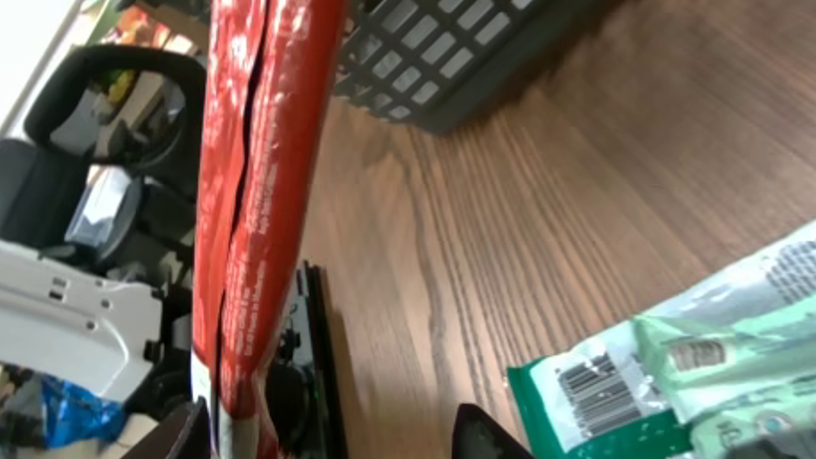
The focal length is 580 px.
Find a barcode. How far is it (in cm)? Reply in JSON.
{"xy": [595, 390], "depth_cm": 29.9}
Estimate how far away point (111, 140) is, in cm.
189.8
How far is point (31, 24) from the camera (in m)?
2.367
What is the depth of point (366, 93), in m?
0.464
